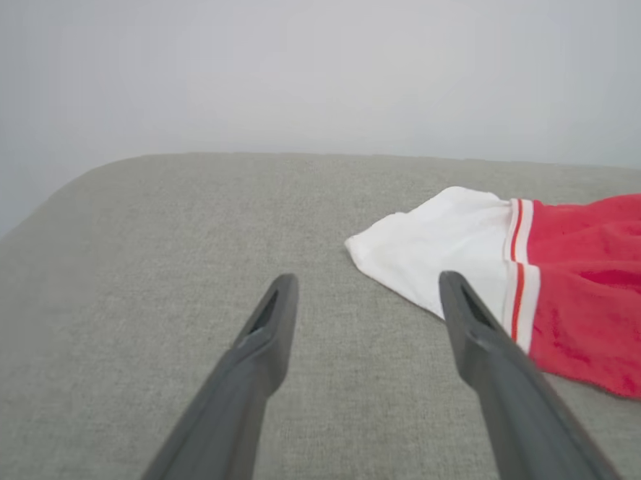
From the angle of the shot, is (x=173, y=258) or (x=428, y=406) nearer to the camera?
(x=428, y=406)

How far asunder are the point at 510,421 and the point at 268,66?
507mm

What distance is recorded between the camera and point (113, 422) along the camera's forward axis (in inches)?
7.54

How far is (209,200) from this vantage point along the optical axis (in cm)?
34.7

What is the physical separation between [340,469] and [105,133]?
0.57 m

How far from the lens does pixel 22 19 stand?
470 millimetres

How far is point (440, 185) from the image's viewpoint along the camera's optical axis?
13.55 inches

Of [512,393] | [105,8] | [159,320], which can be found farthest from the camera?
[105,8]

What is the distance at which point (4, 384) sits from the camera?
0.21 metres

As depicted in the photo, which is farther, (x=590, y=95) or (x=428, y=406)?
(x=590, y=95)

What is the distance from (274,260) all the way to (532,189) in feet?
0.87

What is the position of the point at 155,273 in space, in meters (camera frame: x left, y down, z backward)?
(0.117, 0.024, -0.273)

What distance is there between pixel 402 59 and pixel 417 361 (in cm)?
41.3

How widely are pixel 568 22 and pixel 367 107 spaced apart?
295 mm

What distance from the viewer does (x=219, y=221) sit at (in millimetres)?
317

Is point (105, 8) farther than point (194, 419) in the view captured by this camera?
Yes

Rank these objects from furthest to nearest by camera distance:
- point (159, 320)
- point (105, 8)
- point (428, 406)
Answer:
point (105, 8)
point (159, 320)
point (428, 406)

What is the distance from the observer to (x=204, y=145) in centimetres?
55.8

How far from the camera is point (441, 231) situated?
10.64 inches

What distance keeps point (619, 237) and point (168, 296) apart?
30.7cm

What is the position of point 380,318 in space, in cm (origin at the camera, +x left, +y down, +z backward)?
(-3.7, 5.0, -22.2)

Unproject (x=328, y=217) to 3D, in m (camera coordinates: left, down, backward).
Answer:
(-0.007, -0.019, -0.310)

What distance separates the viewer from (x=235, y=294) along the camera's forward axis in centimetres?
24.9
